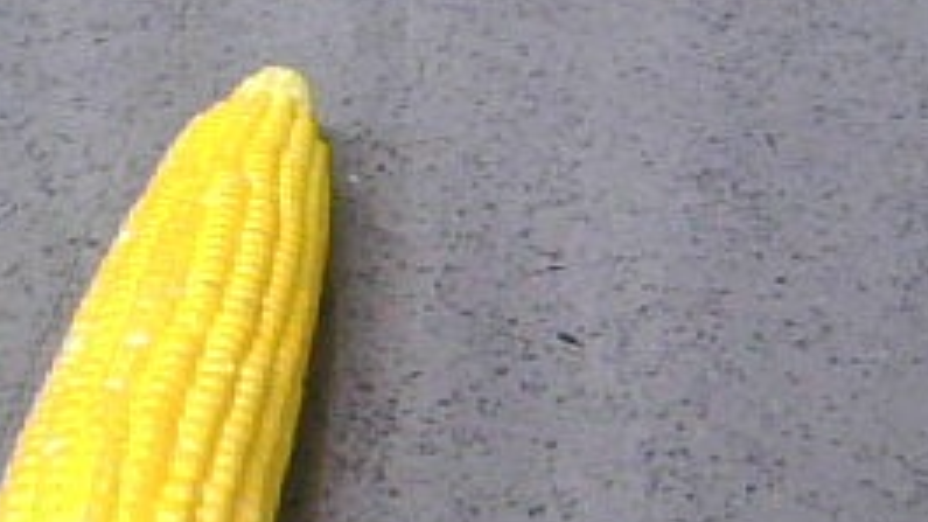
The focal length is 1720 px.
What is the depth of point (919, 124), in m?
0.483
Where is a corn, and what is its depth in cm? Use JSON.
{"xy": [131, 520], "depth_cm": 30.8}
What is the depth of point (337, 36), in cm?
51.6
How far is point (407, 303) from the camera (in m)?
0.419
